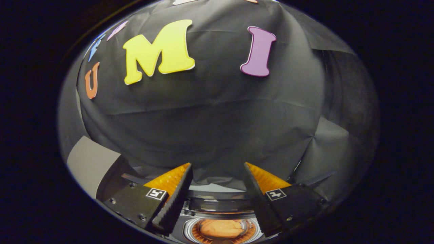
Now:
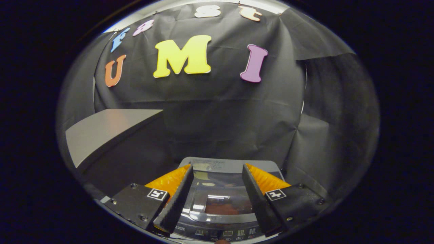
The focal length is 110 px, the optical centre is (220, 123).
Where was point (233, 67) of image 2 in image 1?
[230, 57]
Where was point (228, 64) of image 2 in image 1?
[222, 51]
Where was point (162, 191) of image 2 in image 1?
on the gripper
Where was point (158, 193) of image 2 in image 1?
on the gripper
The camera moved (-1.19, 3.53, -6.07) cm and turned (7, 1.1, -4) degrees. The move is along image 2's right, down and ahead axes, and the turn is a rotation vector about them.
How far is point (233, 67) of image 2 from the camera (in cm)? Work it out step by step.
In image 1: (230, 57)
Lens distortion: too large to triangulate
Depth by eye ≈ 43.1 cm
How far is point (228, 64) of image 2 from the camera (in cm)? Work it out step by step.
In image 1: (222, 51)
Lens distortion: too large to triangulate
Depth by eye ≈ 42.4 cm
